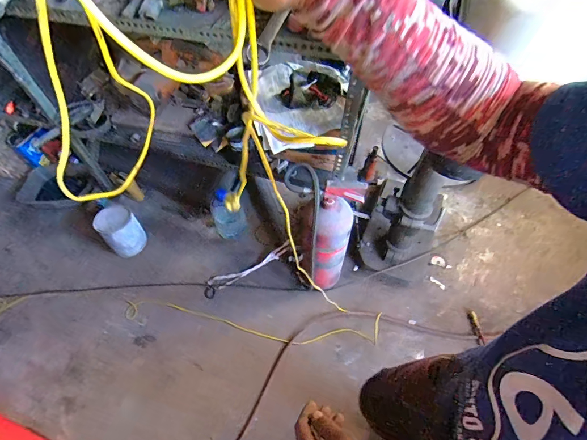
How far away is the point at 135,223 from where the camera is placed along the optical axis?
5.205 ft

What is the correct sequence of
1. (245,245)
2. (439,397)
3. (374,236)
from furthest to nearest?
(245,245), (374,236), (439,397)

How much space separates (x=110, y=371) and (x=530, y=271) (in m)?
1.901

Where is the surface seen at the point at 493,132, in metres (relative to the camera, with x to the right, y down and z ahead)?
(0.176, -0.077, 0.283)

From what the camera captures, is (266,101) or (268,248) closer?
(266,101)

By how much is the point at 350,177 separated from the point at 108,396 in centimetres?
146.8

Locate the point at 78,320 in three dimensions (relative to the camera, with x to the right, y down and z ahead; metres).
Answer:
(-0.994, 0.464, 1.492)

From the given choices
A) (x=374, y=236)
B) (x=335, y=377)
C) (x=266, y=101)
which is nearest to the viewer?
(x=266, y=101)

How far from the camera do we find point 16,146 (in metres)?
1.778

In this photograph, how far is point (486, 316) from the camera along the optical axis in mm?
1399

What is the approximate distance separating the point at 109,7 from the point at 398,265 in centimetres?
142.9

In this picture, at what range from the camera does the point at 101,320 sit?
57.95 inches

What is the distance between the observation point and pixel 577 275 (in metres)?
1.466

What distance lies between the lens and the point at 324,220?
1049 mm

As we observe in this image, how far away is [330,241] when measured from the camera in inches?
42.98

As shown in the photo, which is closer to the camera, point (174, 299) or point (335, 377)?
point (335, 377)

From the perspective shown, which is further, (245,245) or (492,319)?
(245,245)

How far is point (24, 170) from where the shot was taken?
77.55 inches

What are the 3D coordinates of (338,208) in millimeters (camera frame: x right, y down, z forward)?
(143, -37, 1031)

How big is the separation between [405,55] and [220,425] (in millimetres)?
1356

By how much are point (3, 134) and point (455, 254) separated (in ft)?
8.218

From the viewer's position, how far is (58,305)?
153.8 centimetres

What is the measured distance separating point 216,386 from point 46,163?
159.7 cm
